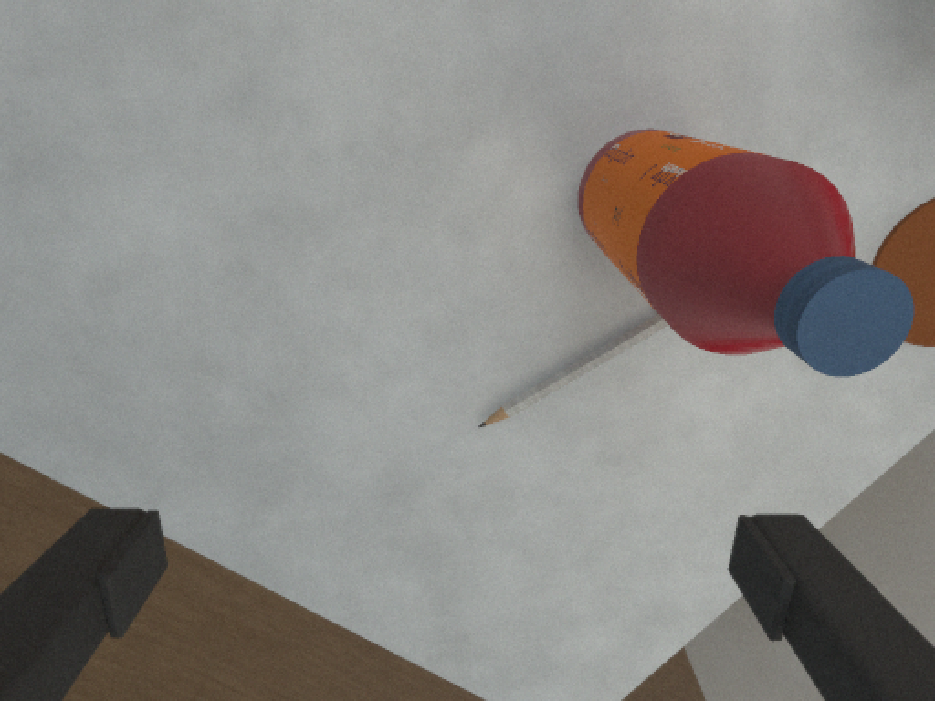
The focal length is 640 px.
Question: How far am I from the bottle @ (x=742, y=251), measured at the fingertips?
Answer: 144 millimeters.

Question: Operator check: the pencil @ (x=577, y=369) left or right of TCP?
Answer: Right.

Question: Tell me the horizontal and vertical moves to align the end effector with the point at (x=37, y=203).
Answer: Left 225 millimeters / up 12 millimeters.

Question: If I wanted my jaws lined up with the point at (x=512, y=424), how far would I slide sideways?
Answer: Right 35 millimeters.

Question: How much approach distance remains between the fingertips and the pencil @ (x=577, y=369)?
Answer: 275 millimeters.

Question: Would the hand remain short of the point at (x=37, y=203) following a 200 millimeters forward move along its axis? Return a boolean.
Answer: True

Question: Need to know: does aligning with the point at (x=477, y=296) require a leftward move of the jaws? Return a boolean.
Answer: False

